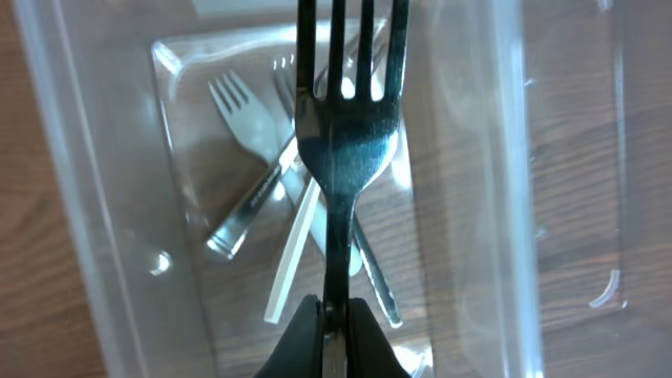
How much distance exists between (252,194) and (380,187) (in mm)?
91

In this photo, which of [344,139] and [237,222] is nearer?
[344,139]

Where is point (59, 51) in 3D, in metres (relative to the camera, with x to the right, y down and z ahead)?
(-0.167, -0.083, 0.202)

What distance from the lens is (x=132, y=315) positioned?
226 millimetres

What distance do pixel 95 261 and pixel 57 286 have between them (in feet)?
0.090

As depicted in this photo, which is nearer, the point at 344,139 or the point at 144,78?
the point at 344,139

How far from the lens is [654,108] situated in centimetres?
28.4

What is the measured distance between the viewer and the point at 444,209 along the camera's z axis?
25.9 cm

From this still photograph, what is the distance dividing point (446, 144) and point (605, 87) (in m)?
0.145

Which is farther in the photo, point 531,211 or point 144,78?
point 531,211

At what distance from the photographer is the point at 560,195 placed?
0.907 feet

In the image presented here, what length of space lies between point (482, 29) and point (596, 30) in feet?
0.327

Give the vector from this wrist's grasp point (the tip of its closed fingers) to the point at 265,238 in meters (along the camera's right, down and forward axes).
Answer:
(-0.049, 0.000, 0.142)

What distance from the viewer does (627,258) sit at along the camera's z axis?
0.296 m

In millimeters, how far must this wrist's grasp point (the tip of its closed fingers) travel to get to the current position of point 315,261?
152

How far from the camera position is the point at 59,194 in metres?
0.210

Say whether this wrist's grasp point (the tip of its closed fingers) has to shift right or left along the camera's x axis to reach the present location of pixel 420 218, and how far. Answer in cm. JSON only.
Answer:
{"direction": "right", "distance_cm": 6.3}

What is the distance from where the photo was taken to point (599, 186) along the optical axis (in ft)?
0.927

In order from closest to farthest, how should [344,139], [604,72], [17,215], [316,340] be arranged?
[316,340]
[344,139]
[17,215]
[604,72]

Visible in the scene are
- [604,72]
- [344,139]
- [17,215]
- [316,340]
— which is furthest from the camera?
[604,72]

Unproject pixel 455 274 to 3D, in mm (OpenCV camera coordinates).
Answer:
(92, 66, 267)

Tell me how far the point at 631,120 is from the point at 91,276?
0.425m

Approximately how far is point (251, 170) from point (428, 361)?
0.670 ft

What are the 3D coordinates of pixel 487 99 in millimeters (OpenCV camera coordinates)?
(113, -69, 255)

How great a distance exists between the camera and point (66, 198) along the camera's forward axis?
0.694 ft

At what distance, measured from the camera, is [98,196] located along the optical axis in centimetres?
21.5

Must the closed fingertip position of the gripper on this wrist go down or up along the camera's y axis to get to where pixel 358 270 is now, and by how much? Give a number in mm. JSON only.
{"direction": "down", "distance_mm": 25}
